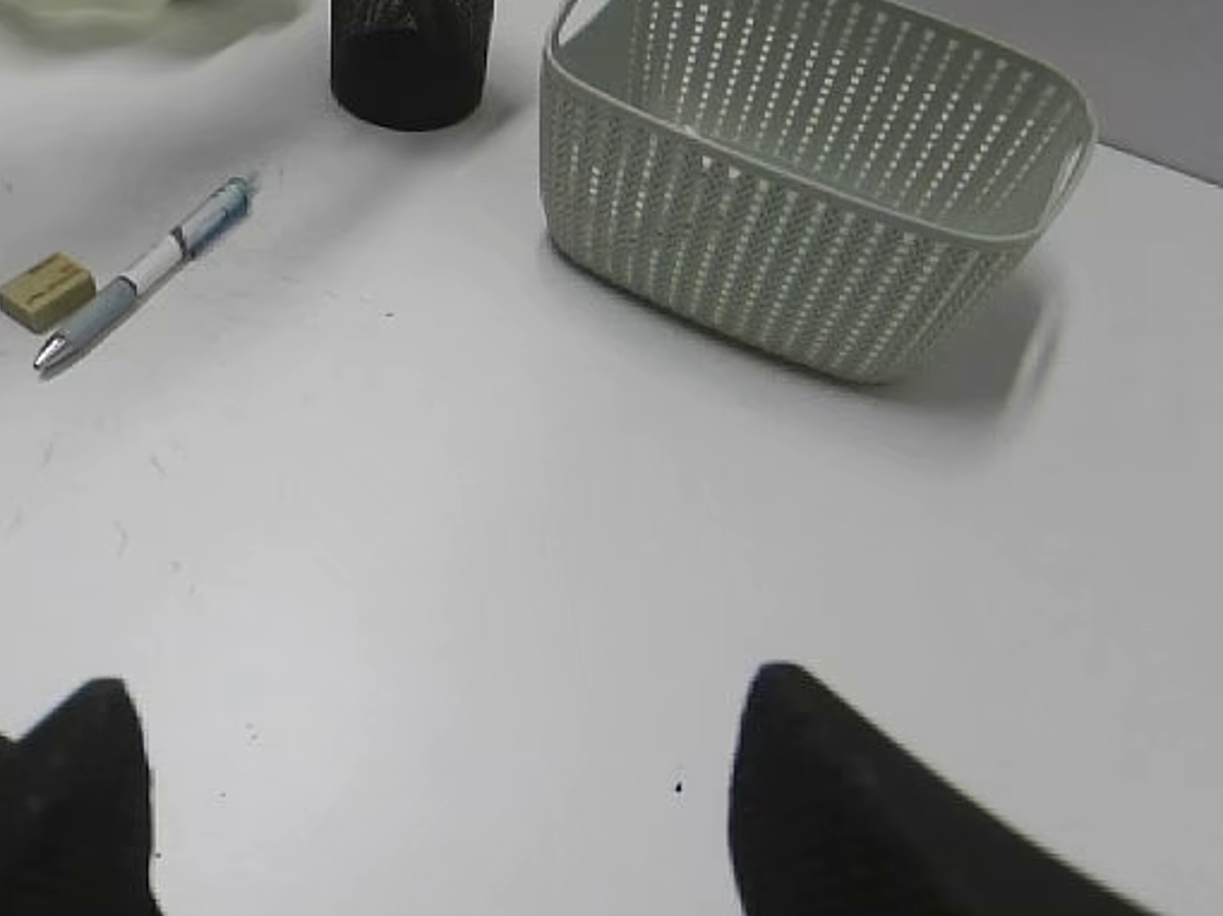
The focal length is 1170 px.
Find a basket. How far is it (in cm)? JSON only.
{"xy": [773, 217], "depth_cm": 43.6}
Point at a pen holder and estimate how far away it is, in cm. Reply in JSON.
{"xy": [411, 41], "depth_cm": 54.6}
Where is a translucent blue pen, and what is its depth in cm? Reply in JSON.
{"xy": [229, 205], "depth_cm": 51.3}
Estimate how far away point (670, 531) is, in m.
0.43
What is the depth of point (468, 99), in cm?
58.1
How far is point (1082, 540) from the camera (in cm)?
44.5
